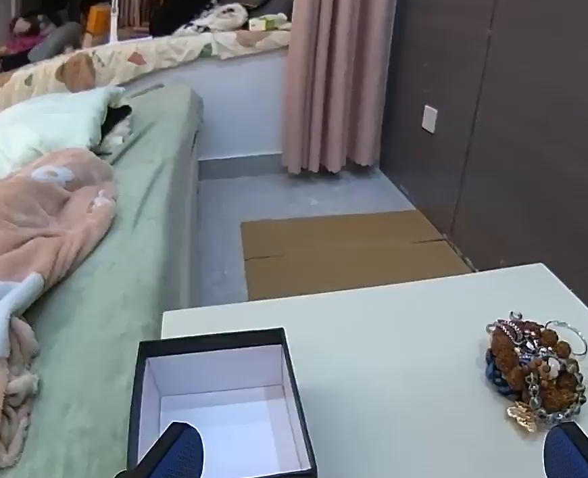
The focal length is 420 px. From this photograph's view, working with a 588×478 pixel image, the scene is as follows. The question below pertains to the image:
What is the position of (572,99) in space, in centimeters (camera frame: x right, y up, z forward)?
(58.1, 33.5, 72.8)

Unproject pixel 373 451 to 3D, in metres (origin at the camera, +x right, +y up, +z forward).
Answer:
(0.051, -0.143, 0.252)

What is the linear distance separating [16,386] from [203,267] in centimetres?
96.5

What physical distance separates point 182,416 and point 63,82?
1672 millimetres

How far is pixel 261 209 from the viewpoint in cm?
155.2

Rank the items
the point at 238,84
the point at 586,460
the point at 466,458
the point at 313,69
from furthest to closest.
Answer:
the point at 238,84
the point at 313,69
the point at 466,458
the point at 586,460

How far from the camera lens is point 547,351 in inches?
11.34

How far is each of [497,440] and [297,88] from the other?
1.481 metres

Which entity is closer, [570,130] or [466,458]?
[466,458]

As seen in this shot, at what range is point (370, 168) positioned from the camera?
1.934 m

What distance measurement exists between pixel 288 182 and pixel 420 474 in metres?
1.606

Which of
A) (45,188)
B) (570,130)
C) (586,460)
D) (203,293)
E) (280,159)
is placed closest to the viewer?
(586,460)

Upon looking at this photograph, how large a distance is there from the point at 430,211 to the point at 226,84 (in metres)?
0.966

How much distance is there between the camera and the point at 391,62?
64.56 inches

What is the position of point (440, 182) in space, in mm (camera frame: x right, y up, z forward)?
(491, 201, 1355)

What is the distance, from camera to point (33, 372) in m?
0.319

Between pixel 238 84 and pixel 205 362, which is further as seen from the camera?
pixel 238 84

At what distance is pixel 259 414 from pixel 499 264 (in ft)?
3.191

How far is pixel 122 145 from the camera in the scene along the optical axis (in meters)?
0.844

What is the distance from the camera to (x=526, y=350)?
0.948ft

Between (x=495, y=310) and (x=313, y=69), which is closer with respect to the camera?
(x=495, y=310)

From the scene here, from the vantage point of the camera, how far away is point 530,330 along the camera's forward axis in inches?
12.35

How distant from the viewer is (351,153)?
1788 millimetres
